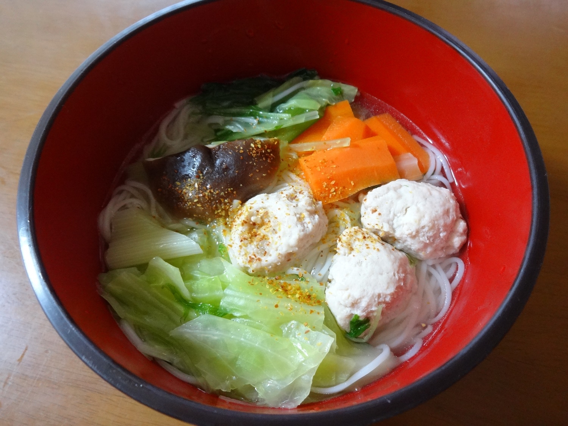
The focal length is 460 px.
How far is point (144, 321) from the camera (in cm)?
15.0
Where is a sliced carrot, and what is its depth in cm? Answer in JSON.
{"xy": [348, 169], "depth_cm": 17.1}
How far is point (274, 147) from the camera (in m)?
0.176
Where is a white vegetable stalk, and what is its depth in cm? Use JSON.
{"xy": [320, 145], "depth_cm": 18.1}
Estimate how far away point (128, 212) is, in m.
0.169
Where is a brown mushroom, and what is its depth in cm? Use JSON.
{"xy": [213, 177], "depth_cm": 16.8}
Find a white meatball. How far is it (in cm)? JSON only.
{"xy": [415, 219], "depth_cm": 15.9}
